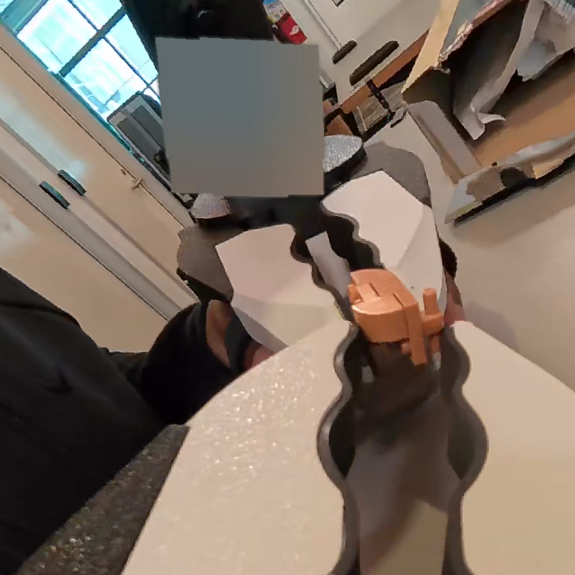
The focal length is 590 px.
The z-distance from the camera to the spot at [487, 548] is 6.8 centimetres.
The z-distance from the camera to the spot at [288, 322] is 16.5 centimetres.
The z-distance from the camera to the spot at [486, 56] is 46.7 centimetres.
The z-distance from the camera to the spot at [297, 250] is 19.9 centimetres.
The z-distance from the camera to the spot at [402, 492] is 23.6 centimetres.
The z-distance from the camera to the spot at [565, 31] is 41.7 centimetres.
